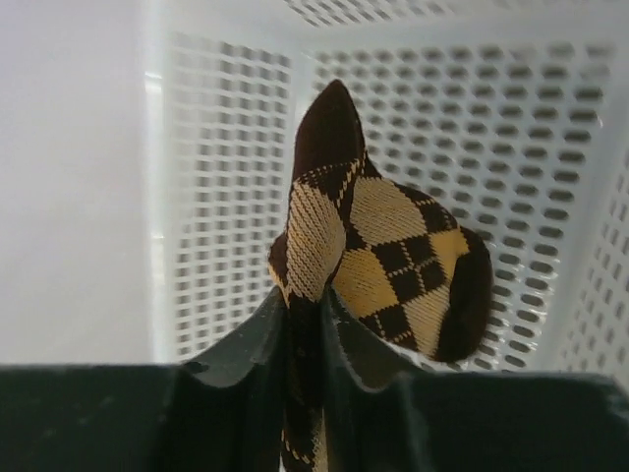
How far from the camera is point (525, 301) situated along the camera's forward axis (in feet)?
0.68

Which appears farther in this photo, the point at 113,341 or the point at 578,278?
the point at 113,341

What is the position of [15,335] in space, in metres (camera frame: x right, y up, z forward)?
(-0.278, -0.090, 0.354)

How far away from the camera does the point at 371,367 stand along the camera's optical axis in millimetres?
74

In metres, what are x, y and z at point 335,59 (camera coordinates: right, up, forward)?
(0.014, 0.121, 0.259)

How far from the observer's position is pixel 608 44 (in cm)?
17.0

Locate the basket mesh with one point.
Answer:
(551, 128)

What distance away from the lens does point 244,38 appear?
241mm

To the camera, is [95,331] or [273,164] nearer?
[273,164]

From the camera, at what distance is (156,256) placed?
0.26 m

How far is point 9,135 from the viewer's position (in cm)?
27.4

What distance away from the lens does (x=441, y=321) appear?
0.20m

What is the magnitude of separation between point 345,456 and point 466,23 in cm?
21.1

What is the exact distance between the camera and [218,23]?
0.746 feet

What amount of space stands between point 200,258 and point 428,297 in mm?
161

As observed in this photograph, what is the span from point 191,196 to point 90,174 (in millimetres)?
129

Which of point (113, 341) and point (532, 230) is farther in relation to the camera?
point (113, 341)

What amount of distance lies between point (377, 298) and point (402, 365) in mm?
93
